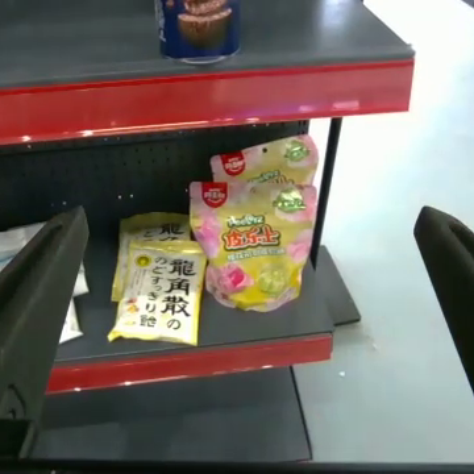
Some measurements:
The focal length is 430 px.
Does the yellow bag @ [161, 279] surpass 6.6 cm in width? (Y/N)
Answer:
Y
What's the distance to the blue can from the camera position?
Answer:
About 31.6 cm
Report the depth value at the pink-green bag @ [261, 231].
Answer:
About 60.0 cm
